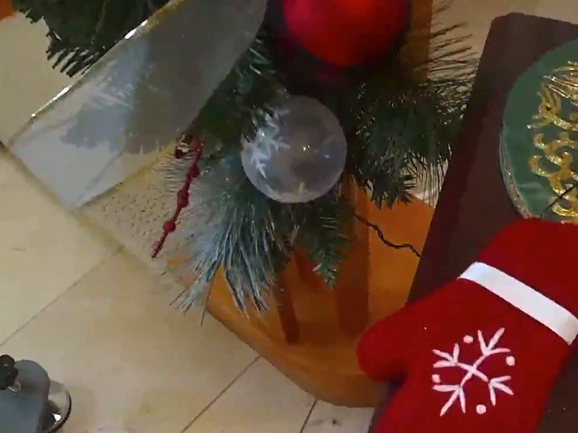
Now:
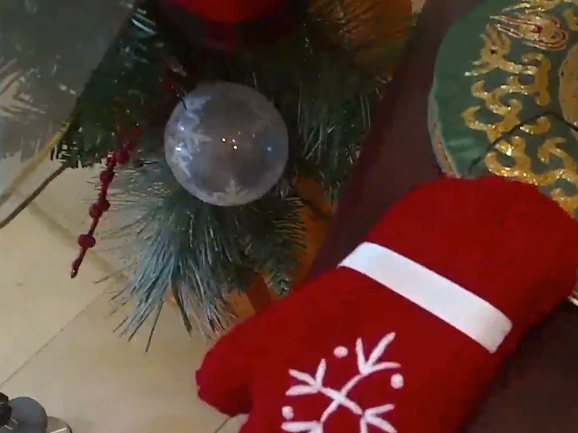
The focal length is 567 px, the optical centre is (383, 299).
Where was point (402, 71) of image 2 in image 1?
[473, 116]
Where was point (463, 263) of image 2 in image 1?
[551, 283]
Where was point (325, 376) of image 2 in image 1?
[459, 355]
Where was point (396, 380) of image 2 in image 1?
[510, 360]
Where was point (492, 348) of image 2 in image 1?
[569, 342]
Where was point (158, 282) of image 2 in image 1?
[216, 263]
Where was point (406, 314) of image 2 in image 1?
[512, 315]
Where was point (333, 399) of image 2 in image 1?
[468, 371]
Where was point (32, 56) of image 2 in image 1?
[171, 73]
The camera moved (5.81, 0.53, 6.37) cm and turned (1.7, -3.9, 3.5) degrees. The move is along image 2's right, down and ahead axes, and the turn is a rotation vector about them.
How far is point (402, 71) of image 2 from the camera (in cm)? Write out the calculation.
In image 1: (473, 116)
Lens distortion: small
Without the rotation = (473, 116) rotated by (-1.7, 3.9, -3.5) degrees = (501, 126)
Parallax in x = 501 - 402 = 99 px
Pixels from centre = 501 - 383 = 118 px
Depth = (focal length × move right - pixels from centre × move ahead) / parallax = (567 × 5.81 - 118 × 6.37) / 99 = (3294.27 - 751.66) / 99 = 2542.61 / 99 = 25.7 cm
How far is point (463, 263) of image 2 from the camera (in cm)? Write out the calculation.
In image 1: (551, 283)
Lens distortion: small
Without the rotation = (551, 283) rotated by (-1.7, 3.9, -3.5) degrees = (593, 288)
Parallax in x = 593 - 463 = 130 px
Pixels from centre = 593 - 383 = 210 px
Depth = (focal length × move right - pixels from centre × move ahead) / parallax = (567 × 5.81 - 210 × 6.37) / 130 = (3294.27 - 1337.7) / 130 = 1956.57 / 130 = 15.1 cm
